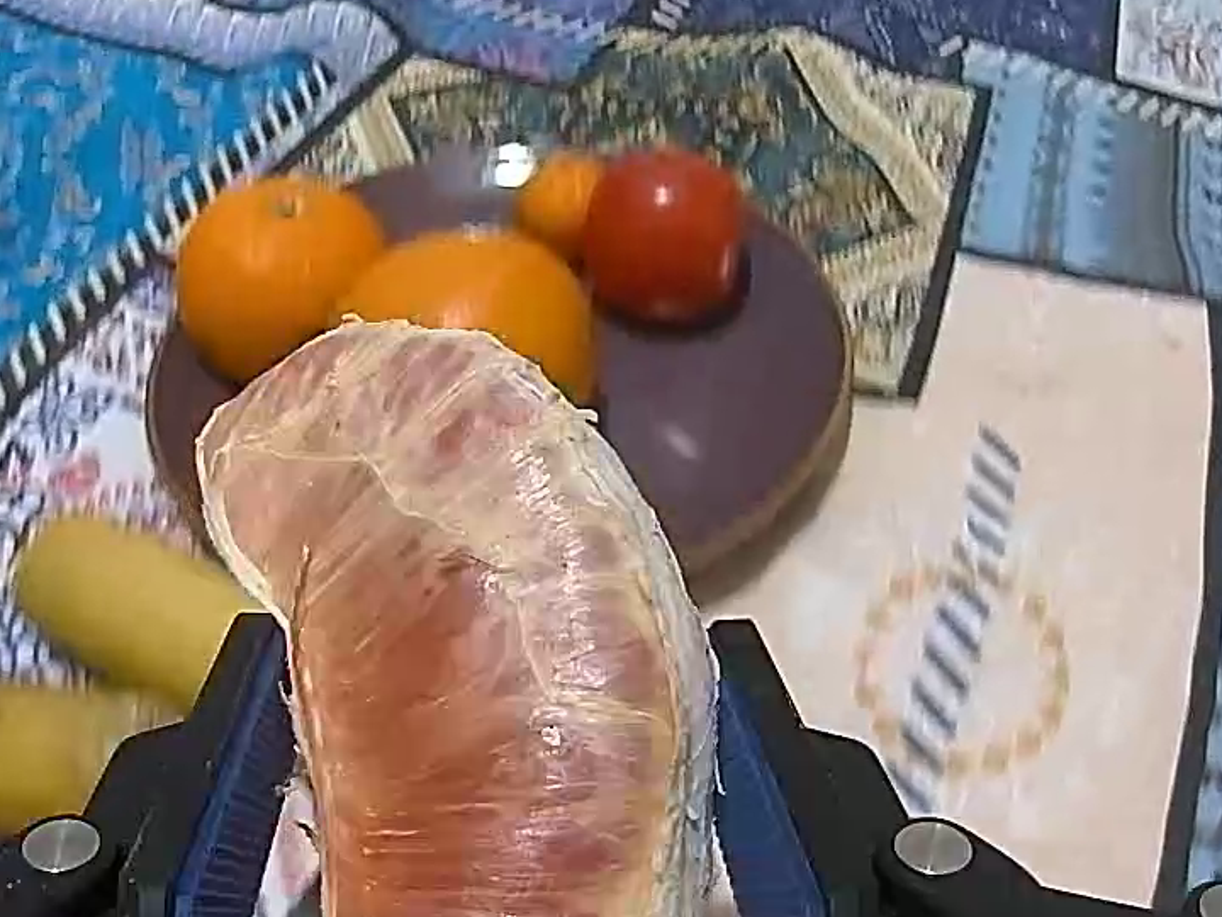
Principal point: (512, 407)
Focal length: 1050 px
Q: Write the position of the peeled pomelo segment relative to the camera as x, y, z, in metres, using the axes x forward, y left, z up.
A: [0.099, -0.001, -0.027]
